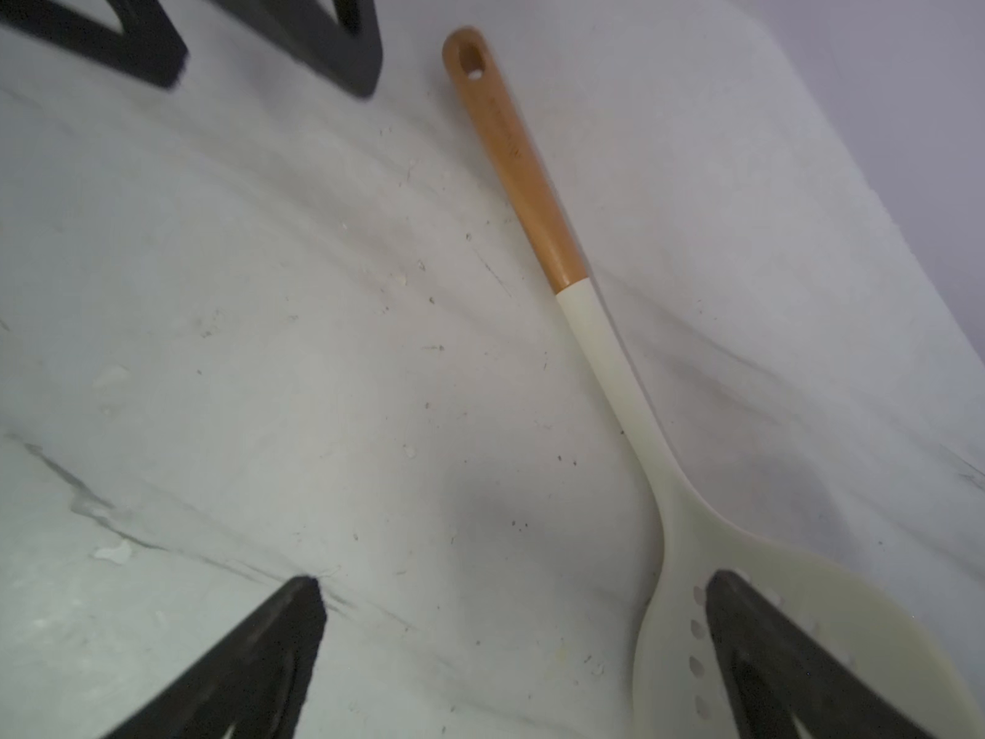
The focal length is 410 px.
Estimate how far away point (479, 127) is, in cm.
19.2
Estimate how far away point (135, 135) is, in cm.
16.5
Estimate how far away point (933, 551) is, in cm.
22.9
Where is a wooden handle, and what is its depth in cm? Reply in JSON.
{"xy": [472, 68], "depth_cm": 19.6}
